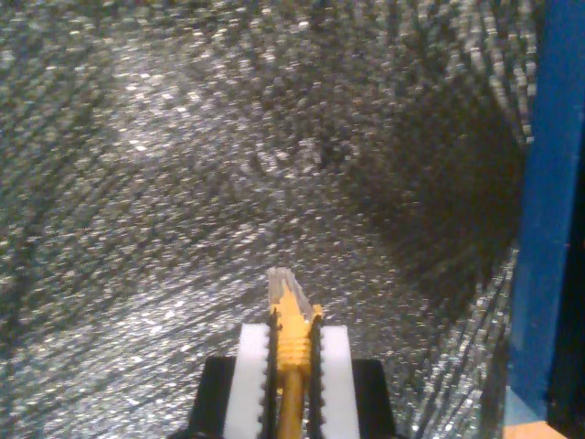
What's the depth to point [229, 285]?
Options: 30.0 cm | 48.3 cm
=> 30.0 cm
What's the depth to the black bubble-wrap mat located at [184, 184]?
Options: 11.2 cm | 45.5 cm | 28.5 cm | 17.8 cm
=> 28.5 cm
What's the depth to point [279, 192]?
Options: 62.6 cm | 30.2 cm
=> 30.2 cm
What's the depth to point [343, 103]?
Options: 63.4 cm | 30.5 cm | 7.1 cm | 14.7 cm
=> 30.5 cm
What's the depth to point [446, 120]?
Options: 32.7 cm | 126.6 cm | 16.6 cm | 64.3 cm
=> 32.7 cm
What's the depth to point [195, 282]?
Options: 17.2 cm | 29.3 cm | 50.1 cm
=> 29.3 cm
